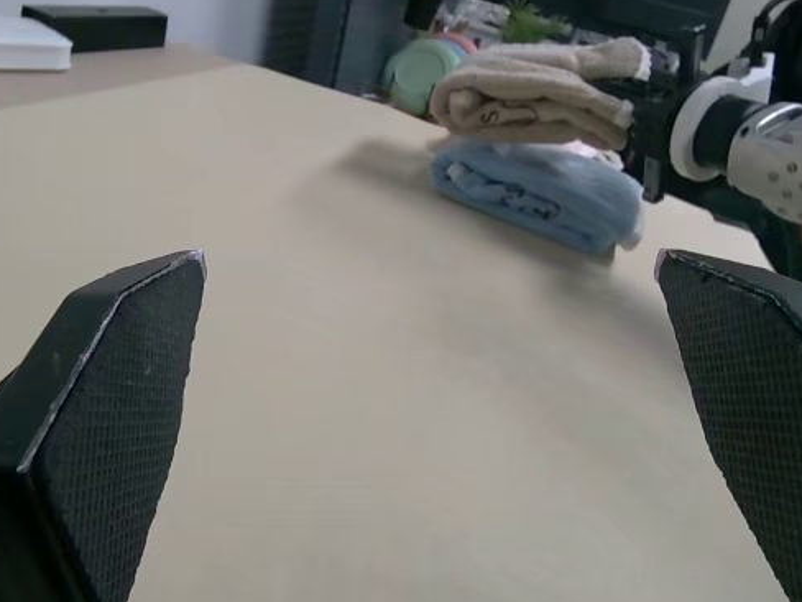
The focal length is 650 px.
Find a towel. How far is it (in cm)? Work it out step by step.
Location: (548, 189)
Endpoints: (444, 146), (644, 227)
Apparent size = √((644 - 444)² + (227 - 146)²) = 216 px
Real size ≈ 16.2 cm
Distance = focal length · real size / apparent size = 650 · 16.2 / 216 = 48.8 cm
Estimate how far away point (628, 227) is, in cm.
46.4
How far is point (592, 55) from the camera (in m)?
0.476
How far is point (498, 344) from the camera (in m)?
0.321
